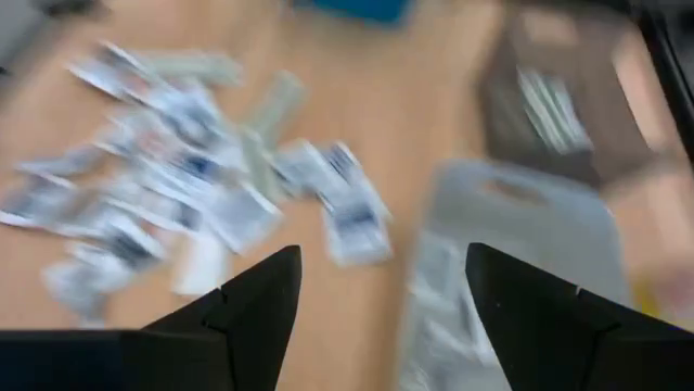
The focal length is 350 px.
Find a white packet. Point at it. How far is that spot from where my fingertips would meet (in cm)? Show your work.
Where the fingertips would meet: at (383, 255), depth ≈ 10.9 cm
White packet: at (244, 216), depth ≈ 30.0 cm
Ahead = object depth - fingertip depth = 30.0 - 10.9 = 19.1 cm
Right of the fingertips ≈ -10.1 cm
Down from the fingertips ≈ -0.1 cm
Straight-line distance = sqrt(ahead^2 + right^2 + down^2) = sqrt(19.1^2 + (-10.1)^2 + (-0.1)^2) = 21.6 cm
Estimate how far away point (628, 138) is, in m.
0.416
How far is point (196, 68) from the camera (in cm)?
36.6
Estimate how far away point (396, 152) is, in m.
0.359
